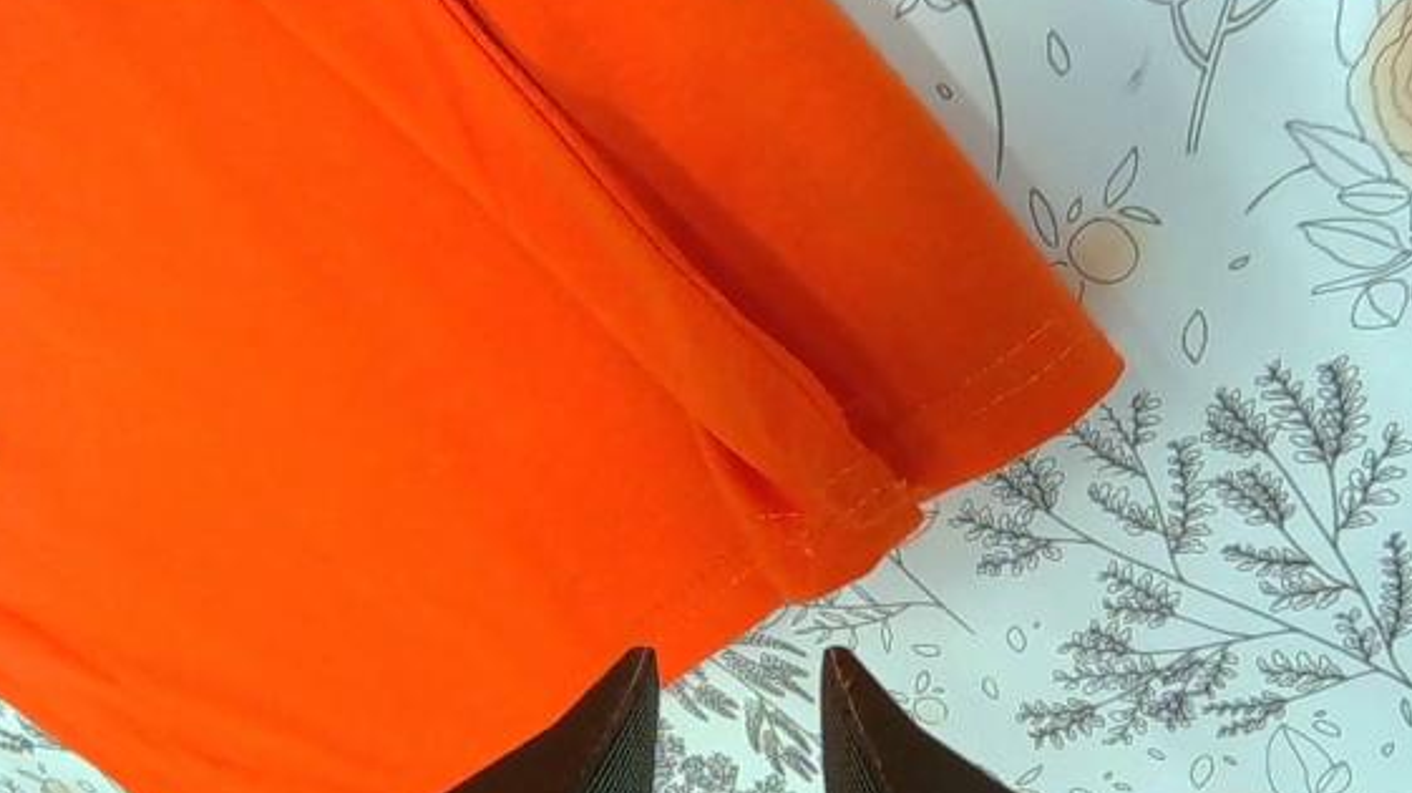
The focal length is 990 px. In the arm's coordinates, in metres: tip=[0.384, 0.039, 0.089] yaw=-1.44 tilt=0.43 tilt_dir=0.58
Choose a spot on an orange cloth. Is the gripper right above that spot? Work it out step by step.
Orange cloth: at (456, 313)
Where the gripper would land: (783, 540)
Gap right in the picture ≈ -0.079 m
Gap up in the picture ≈ 0.031 m
Picture right, in the arm's axes = (cos(yaw), sin(yaw)) = (cos(-1.44), sin(-1.44)) = (0.130, -0.991)
Picture up, in the arm's axes = (-sin(yaw), cos(yaw)) = (0.991, 0.130)
Move = gap right × picture right + gap up × picture up = -0.079 × (0.130, -0.991) + 0.031 × (0.991, 0.130) = (0.020, 0.082) m
Goal = tip + move = (0.384, 0.039) + (0.020, 0.082) = (0.404, 0.121) m
Length of the move = √(0.020² + 0.082²) = 0.084 m
Lined up (within 0.02 m)? 0.084 ≥ 0.02, so no
